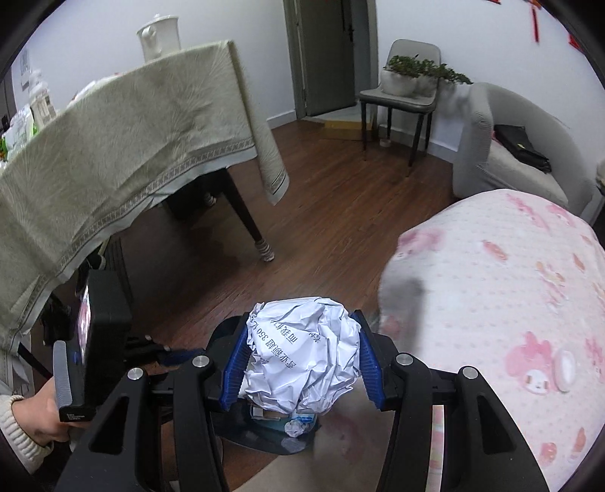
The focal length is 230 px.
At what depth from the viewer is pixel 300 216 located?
1008mm

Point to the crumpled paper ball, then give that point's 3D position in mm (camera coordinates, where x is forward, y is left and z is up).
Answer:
[303,356], at (83, -1, -39)

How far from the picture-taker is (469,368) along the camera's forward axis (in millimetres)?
61

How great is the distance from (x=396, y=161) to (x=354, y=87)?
1.686 meters

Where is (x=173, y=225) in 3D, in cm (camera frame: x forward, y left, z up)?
(108.0, 67.3, 15.3)

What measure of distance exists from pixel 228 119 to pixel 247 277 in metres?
0.554

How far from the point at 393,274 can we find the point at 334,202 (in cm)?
90.5

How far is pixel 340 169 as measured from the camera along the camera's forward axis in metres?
1.258

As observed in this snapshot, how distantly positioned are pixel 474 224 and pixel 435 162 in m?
1.439

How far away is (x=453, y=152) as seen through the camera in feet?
3.991

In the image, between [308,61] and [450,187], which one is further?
[308,61]

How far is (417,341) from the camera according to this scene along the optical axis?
0.400 ft

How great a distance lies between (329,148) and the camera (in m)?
1.473

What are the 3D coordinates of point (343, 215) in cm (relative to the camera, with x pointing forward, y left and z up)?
(99.3, -18.2, 17.3)

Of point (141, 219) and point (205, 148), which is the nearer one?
point (205, 148)

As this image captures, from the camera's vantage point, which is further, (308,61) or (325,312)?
(308,61)

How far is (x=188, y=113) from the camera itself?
35.3cm

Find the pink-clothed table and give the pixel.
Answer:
(509,296)

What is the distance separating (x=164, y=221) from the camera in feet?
3.662
